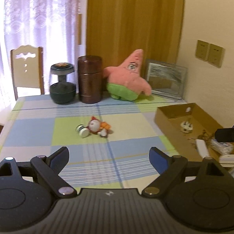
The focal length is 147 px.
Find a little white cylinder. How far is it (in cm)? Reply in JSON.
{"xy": [82, 131], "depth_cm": 44.8}
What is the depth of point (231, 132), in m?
0.137
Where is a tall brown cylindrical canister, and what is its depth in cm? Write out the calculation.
Position in the image: (90, 79)
Edges: (90, 55), (90, 103)
Size in pixels = 103 - 55 = 48 px
True size ≈ 20.9 cm
Distance = focal length * true size / size in pixels = 147 * 20.9 / 48 = 64.0 cm
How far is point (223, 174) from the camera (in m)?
0.061
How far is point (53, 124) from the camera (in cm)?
50.1
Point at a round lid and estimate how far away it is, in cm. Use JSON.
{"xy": [62, 68], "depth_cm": 54.8}
